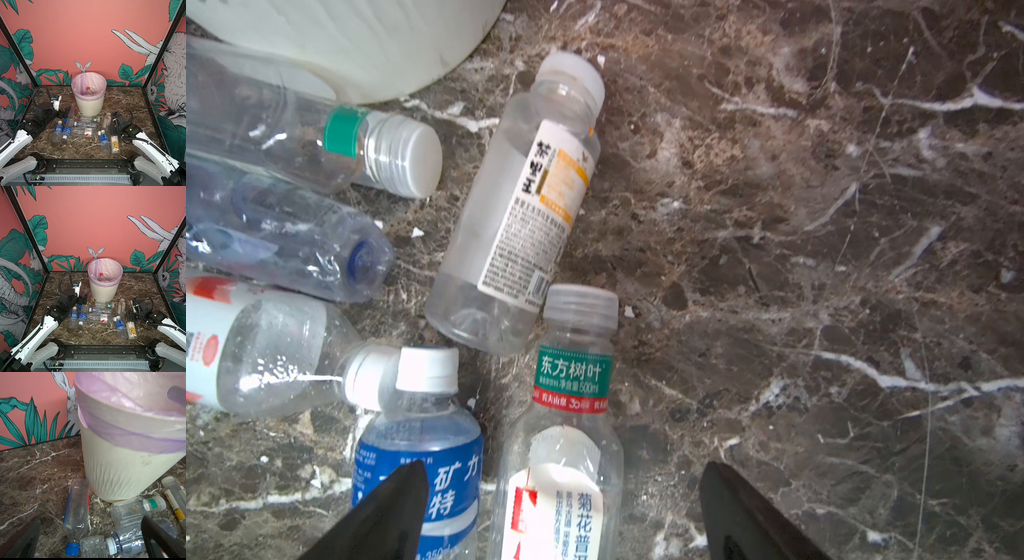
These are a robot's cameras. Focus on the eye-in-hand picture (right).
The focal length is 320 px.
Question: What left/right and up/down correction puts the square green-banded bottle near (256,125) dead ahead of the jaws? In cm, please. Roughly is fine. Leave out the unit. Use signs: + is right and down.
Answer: -16, -9

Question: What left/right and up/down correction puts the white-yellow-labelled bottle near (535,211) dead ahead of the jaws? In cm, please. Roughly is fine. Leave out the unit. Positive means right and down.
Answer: -1, -5

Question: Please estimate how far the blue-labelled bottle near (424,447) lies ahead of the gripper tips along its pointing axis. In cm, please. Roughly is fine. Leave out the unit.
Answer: 4

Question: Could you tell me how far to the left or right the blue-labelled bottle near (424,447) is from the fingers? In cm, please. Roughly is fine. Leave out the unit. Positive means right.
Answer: -6

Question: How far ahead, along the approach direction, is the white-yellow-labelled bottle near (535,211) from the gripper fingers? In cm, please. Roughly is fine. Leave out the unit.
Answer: 10

